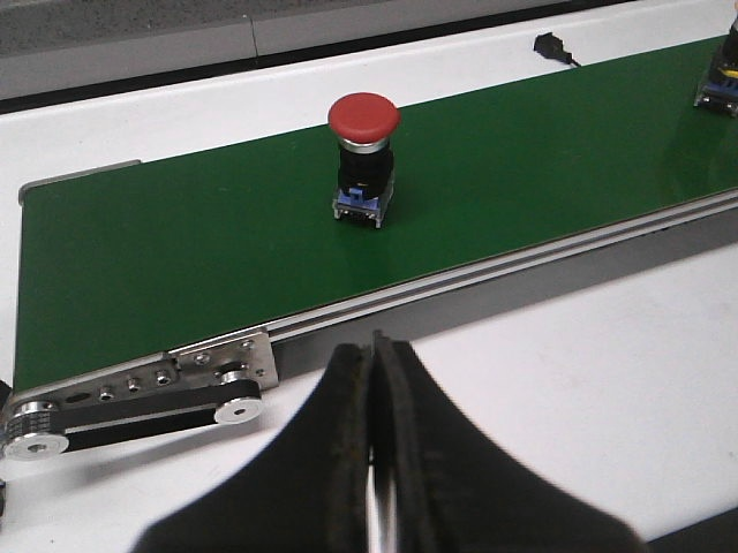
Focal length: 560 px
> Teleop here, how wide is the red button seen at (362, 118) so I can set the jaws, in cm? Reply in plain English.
3.6 cm or so.
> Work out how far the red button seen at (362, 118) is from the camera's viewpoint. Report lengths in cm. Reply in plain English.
It's about 28.8 cm away.
